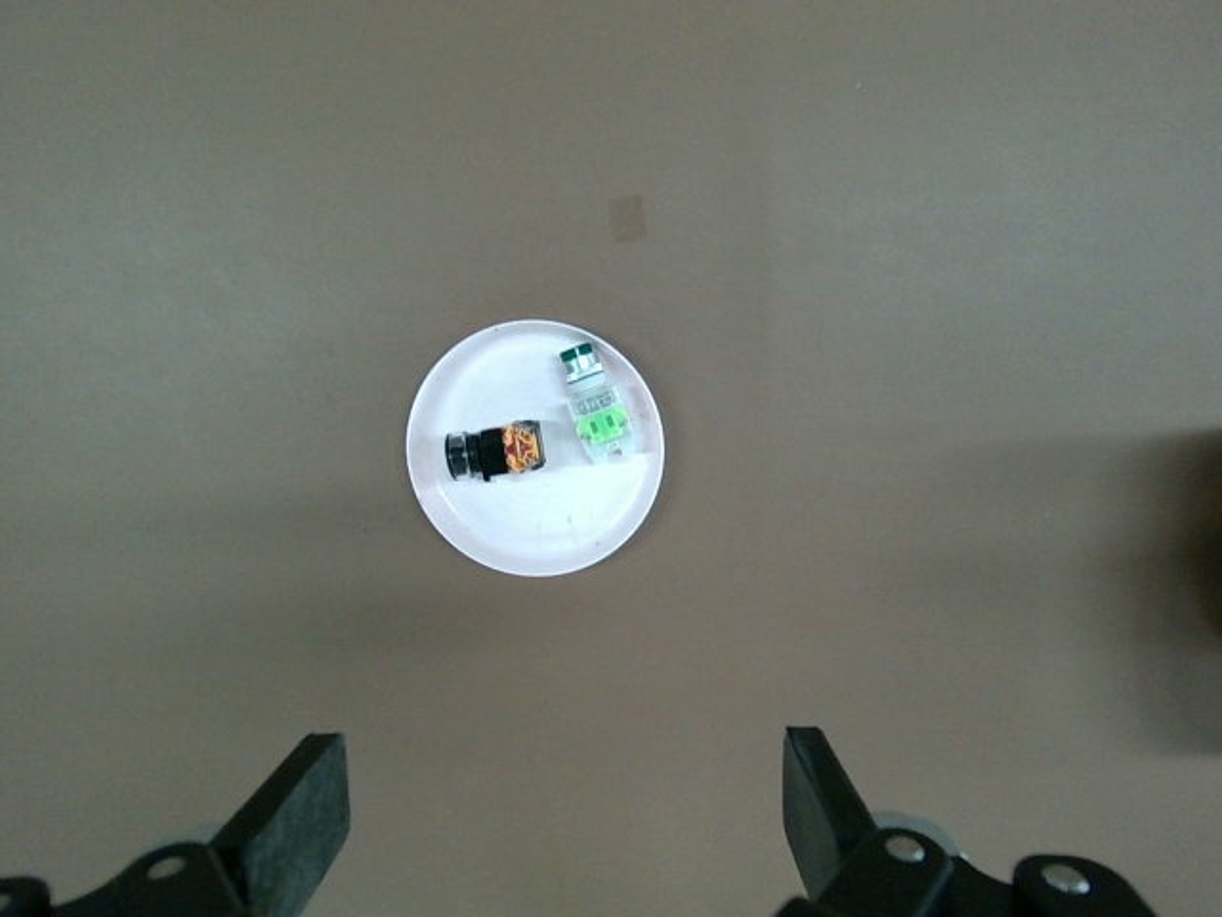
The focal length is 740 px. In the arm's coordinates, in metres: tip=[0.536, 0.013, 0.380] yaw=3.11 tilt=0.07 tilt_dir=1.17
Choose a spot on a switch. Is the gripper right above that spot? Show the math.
Switch: at (495, 451)
Spot straight below the gripper: (617, 469)
Offset right in the image ≈ -0.085 m
Offset up in the image ≈ 0.018 m
Image right, in the arm's axes = (cos(yaw), sin(yaw)) = (cos(3.11), sin(3.11)) = (-1.000, 0.032)
Image up, in the arm's axes = (-sin(yaw), cos(yaw)) = (-0.032, -1.000)
Move = offset right × image right + offset up × image up = -0.085 × (-1.000, 0.032) + 0.018 × (-0.032, -1.000) = (0.084, -0.021) m
Goal = tip + move = (0.536, 0.013) + (0.084, -0.021) = (0.620, -0.008) m
Distance to move = √(0.084² + (-0.021)²) = 0.087 m
Lined up (within 0.02 m)? 0.087 ≥ 0.02, so no
